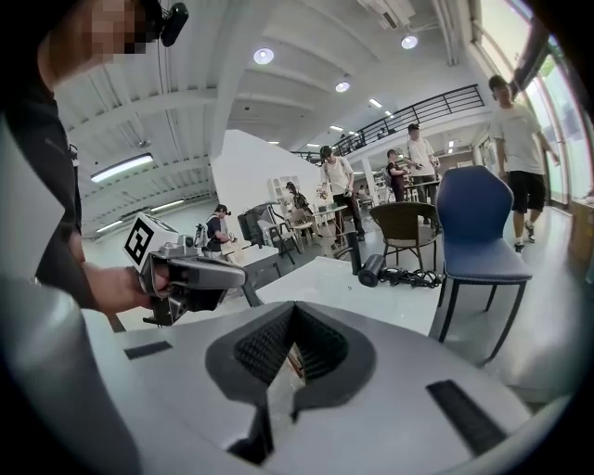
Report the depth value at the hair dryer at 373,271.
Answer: 407 mm.
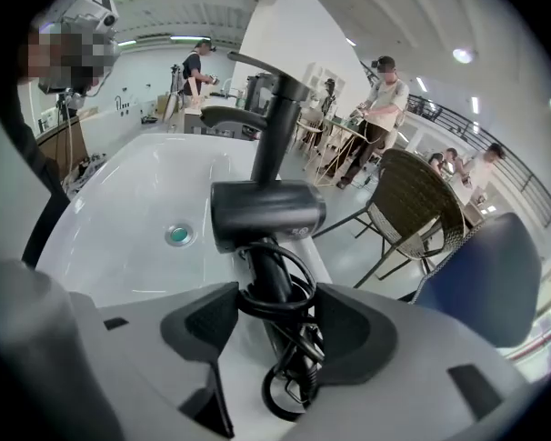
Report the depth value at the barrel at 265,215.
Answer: 119 mm.
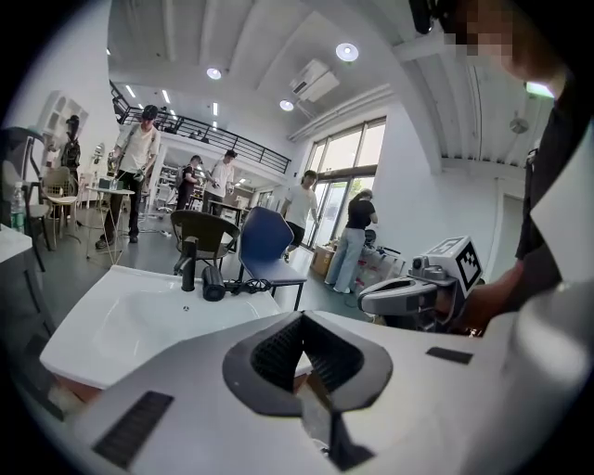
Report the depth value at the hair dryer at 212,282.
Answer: 378 mm.
